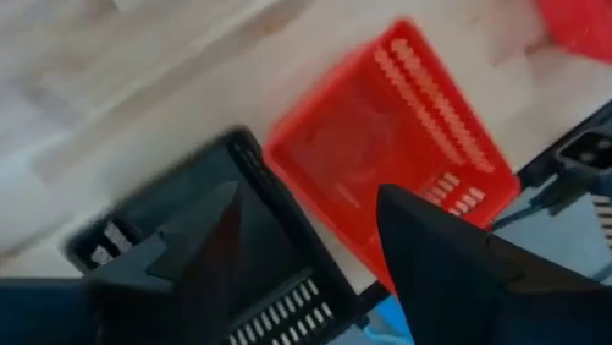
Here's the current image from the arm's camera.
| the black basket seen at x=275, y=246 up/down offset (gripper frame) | 4.4 in down |
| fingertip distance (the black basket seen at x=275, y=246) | 7.0 in |
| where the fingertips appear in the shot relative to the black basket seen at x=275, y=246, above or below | above |
